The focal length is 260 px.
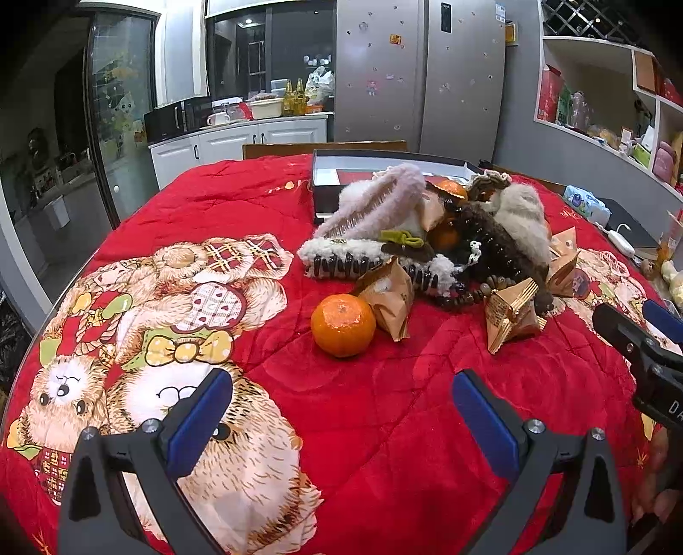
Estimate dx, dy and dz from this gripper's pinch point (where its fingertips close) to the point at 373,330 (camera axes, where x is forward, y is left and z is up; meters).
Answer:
(0.025, -0.019, 0.012)

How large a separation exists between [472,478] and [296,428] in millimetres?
99

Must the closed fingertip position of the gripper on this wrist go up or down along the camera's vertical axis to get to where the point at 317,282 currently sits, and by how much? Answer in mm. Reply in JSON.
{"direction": "up", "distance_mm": 44}

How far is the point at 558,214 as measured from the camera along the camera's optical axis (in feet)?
1.273

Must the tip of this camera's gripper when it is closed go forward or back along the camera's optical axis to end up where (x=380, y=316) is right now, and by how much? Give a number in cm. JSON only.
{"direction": "forward", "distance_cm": 3.7}

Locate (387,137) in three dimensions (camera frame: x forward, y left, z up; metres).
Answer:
(1.135, -0.226, 0.787)

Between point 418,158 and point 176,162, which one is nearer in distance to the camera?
point 418,158

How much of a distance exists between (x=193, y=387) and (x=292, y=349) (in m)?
0.070

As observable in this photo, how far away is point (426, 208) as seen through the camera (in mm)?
195

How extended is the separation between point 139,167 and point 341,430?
7.327 feet

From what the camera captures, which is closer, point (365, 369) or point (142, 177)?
point (365, 369)

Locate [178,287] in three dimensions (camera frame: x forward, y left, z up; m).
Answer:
(0.202, 0.147, 0.005)

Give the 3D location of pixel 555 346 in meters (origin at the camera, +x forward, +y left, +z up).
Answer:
(0.159, -0.175, -0.043)

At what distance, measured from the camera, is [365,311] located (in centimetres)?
15.5

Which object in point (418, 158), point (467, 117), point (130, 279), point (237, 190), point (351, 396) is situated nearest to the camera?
point (351, 396)

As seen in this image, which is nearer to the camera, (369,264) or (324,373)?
(324,373)

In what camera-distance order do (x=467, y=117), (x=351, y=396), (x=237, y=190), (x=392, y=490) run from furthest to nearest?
(x=467, y=117)
(x=237, y=190)
(x=351, y=396)
(x=392, y=490)

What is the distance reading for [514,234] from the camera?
0.180 metres

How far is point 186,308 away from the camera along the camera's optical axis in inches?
7.24

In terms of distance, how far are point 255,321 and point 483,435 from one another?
0.508ft

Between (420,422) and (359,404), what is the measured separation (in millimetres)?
36

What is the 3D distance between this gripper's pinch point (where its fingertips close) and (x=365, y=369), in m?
0.029

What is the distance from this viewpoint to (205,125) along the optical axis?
4.603 feet

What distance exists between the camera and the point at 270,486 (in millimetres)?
97

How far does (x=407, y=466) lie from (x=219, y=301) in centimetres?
17.4

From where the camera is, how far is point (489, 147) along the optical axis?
112.9 centimetres

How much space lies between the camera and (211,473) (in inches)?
3.82
